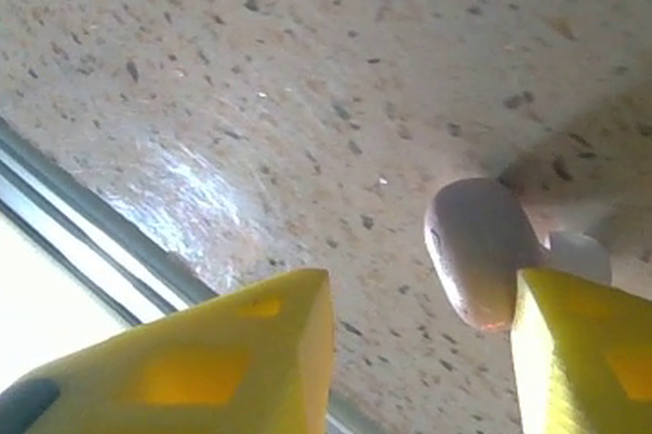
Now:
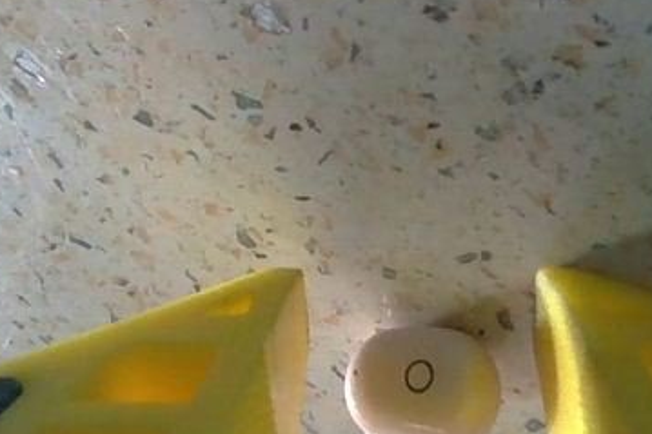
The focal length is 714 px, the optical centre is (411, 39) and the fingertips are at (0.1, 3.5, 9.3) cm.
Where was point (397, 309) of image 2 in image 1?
[470, 170]
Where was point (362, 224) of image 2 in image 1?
[423, 79]
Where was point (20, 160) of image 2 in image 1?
[182, 62]
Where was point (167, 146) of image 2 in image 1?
[271, 27]
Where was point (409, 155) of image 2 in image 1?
out of view
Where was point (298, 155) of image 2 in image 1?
[361, 16]
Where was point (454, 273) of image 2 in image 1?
[506, 121]
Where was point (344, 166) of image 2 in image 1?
[396, 21]
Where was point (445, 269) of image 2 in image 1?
[498, 118]
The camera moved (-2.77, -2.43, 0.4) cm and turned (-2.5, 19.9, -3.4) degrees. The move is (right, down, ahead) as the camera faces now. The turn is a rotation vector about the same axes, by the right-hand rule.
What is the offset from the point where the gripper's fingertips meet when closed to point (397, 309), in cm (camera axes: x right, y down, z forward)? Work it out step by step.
In image 1: (470, 170)
Lens distortion: small
With the camera's turn undone = (470, 170) rotated by (2.5, -19.9, 3.4) degrees = (211, 137)
Parallax in x = 211 - 397 = -186 px
Pixels from centre = 211 - 411 = -200 px
Depth = (focal length * move right - pixels from centre * move ahead) / parallax = (714 * (-2.77) - (-200) * 0.4) / (-186) = (-1977.78 - (-80)) / (-186) = -1897.78 / (-186) = 10.2 cm
Right of the camera = (x - centre x) * depth / focal length = (397 - 411) * 10.2 / 714 = -0.2 cm
Down from the camera = (y - centre y) * depth / focal length = (309 - 39) * 10.2 / 714 = 3.9 cm
Offset = (right, down, depth) - fingertips = (-0.2, 3.9, 10.2) - (0.1, 3.5, 9.3) = (-0.3, 0.4, 0.9) cm
Between the fingers? maybe
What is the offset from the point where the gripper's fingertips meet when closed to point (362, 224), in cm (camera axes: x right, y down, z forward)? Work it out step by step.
In image 1: (423, 79)
Lens distortion: small
With the camera's turn undone = (423, 79) rotated by (2.5, -19.9, 3.4) degrees = (165, 42)
Parallax in x = 165 - 362 = -197 px
Pixels from centre = 165 - 411 = -246 px
Depth = (focal length * move right - pixels from centre * move ahead) / parallax = (714 * (-2.77) - (-246) * 0.4) / (-197) = (-1977.78 - (-98.4)) / (-197) = -1879.38 / (-197) = 9.5 cm
Right of the camera = (x - centre x) * depth / focal length = (362 - 411) * 9.5 / 714 = -0.7 cm
Down from the camera = (y - centre y) * depth / focal length = (224 - 39) * 9.5 / 714 = 2.5 cm
Offset = (right, down, depth) - fingertips = (-0.7, 2.5, 9.5) - (0.1, 3.5, 9.3) = (-0.8, -1.0, 0.2) cm
Between the fingers? maybe
